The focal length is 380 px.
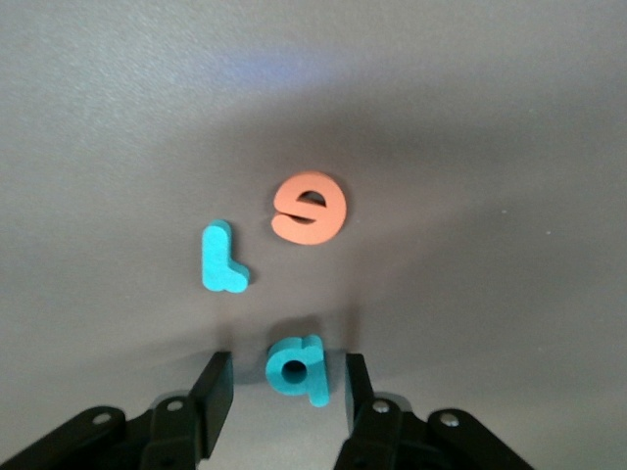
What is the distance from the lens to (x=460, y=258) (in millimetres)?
149

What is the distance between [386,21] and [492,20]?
34 millimetres

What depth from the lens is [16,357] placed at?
0.156 metres

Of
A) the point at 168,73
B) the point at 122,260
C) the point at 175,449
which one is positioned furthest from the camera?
the point at 122,260

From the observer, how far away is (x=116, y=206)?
137mm

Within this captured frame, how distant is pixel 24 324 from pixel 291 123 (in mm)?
133

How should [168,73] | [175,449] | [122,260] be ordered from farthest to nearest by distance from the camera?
[122,260] > [168,73] > [175,449]

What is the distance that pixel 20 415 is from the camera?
0.165 m

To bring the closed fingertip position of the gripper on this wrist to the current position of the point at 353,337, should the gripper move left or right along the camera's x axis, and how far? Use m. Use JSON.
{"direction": "right", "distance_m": 0.026}

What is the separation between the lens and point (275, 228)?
13.4cm

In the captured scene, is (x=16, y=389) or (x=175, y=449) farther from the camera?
(x=16, y=389)

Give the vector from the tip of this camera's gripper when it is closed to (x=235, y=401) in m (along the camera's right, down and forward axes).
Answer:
(-0.025, 0.014, 0.004)

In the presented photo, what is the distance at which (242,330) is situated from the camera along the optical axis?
15.6 centimetres

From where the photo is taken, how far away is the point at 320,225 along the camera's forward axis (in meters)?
0.134

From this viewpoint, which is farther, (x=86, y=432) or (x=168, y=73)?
(x=168, y=73)

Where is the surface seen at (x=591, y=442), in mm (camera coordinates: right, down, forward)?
(135, 101, 184)

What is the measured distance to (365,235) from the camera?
0.473ft

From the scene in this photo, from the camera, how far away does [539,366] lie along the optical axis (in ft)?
0.551

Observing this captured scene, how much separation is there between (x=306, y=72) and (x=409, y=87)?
0.035 meters

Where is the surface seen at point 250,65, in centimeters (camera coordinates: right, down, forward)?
(-2.1, -5.6, 12.3)

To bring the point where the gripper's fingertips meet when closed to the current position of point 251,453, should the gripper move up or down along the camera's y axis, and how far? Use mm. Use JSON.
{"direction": "down", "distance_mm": 43}

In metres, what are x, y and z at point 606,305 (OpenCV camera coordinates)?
(0.123, 0.029, 0.159)

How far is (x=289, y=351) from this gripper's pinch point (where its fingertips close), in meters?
0.019

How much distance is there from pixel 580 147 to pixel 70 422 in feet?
0.619

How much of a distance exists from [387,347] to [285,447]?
2.81 inches

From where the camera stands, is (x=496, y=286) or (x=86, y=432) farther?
(x=496, y=286)

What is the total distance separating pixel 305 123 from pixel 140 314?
9.9 cm
